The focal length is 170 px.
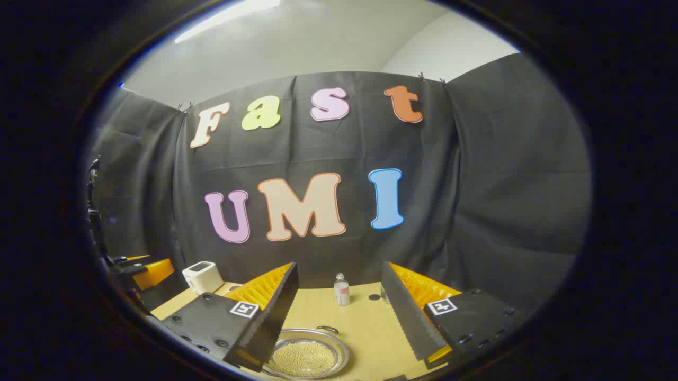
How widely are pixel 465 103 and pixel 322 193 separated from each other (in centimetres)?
97.9

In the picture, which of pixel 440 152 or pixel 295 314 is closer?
pixel 295 314

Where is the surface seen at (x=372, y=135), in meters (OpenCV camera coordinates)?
(0.151, -0.306, 0.728)

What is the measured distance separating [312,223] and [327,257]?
20.9 cm

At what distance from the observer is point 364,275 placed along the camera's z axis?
31.01 inches

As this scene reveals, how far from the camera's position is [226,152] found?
2.143ft

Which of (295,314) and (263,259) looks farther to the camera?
(263,259)

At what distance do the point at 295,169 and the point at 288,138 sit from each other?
0.526 feet

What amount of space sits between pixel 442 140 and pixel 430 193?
339 millimetres

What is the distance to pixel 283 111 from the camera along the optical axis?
26.99 inches

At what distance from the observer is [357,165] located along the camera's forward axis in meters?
0.731

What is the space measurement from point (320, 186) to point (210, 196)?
0.544 m

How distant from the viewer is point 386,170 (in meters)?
0.736

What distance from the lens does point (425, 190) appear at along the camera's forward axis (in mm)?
757

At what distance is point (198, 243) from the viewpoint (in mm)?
637

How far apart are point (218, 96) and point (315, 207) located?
3.069 ft

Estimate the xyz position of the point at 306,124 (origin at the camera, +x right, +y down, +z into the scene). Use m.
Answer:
(-0.149, -0.364, 0.702)

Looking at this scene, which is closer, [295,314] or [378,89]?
[295,314]

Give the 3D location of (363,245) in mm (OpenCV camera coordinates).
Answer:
(111, 279, 775)

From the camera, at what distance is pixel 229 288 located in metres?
0.635

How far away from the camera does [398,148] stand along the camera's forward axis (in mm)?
751
